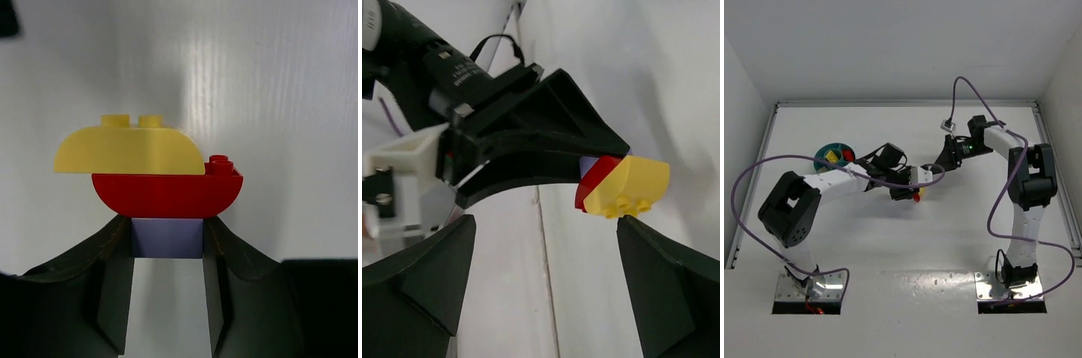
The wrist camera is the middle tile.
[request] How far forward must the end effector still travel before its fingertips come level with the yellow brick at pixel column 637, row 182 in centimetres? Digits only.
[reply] 3.7
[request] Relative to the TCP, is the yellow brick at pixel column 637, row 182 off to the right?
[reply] yes
